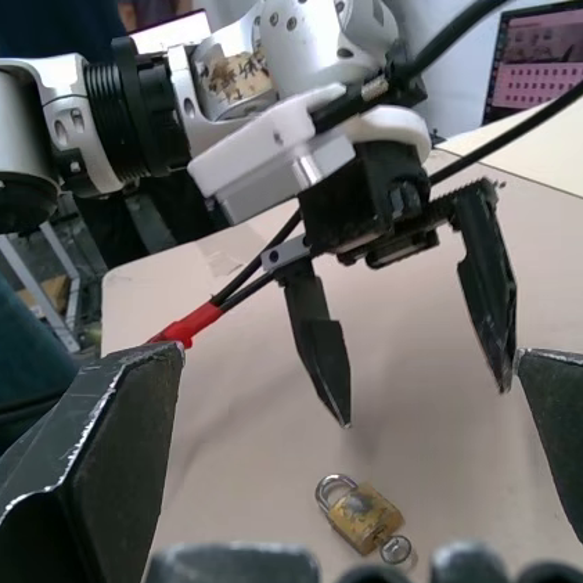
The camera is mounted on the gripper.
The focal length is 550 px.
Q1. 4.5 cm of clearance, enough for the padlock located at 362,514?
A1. yes

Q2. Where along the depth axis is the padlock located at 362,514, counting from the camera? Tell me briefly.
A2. 21.6 cm from the camera.

